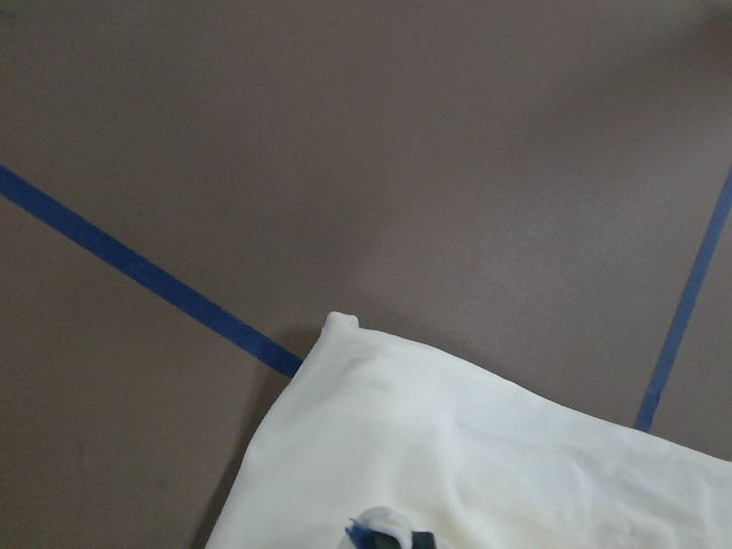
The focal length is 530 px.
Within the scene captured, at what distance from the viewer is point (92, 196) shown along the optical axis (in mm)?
226

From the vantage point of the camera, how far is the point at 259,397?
23.0cm

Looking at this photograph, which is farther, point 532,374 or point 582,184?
point 582,184

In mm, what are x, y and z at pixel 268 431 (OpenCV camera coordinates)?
(-41, 64, 220)

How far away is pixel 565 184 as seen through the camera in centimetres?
29.8

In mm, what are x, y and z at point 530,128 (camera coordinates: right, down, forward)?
(91, -83, 298)

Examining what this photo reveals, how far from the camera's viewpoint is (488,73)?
296 millimetres

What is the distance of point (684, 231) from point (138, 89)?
308 mm

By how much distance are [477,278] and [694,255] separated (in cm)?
14.6

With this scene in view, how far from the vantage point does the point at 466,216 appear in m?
0.276

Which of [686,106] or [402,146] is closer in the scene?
[402,146]

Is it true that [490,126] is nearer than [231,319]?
No

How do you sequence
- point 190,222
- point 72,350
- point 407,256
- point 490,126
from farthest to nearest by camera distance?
point 490,126, point 407,256, point 190,222, point 72,350

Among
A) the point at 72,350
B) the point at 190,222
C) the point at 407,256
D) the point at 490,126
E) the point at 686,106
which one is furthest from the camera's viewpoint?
the point at 686,106

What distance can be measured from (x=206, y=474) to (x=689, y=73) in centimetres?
36.7

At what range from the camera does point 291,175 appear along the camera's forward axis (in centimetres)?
25.3

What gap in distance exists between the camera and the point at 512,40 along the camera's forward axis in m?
0.305

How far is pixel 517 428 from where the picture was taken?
252mm

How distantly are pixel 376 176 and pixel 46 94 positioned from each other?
15.0 cm

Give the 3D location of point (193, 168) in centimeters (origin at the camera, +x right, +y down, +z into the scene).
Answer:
(-7.8, -4.9, 24.0)

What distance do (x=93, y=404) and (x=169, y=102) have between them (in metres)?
0.135

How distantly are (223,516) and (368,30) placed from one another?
9.51 inches

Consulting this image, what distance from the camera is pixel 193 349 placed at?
22.7 cm
